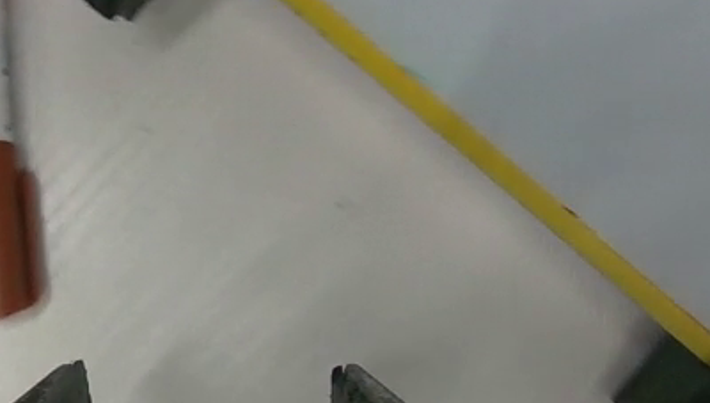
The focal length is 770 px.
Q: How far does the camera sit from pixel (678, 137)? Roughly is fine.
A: It's 15 cm away.
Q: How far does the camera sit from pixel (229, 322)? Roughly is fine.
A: It's 18 cm away.
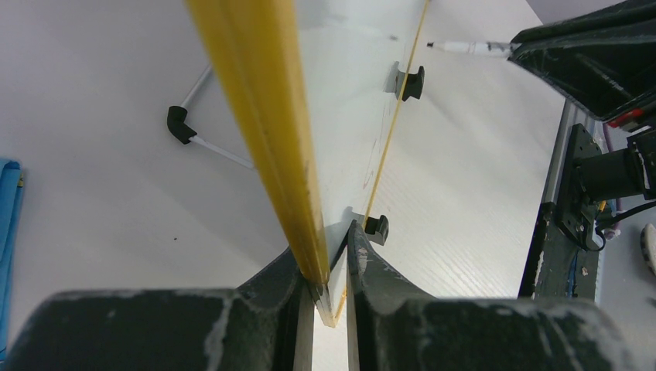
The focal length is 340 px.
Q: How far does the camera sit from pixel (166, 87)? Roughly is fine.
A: It's 21 cm away.
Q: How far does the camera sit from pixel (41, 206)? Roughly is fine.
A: It's 17 cm away.
